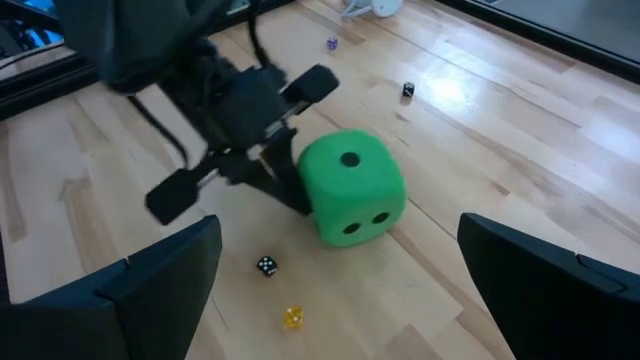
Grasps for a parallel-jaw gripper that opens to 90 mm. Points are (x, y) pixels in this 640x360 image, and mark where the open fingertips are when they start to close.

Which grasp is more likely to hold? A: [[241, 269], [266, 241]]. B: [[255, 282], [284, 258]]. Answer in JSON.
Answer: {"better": "B", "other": "misses"}

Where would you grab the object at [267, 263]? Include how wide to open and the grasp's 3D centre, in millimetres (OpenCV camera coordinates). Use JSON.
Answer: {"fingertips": [[254, 282], [281, 254]], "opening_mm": 35, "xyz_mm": [-47, 83, 302]}

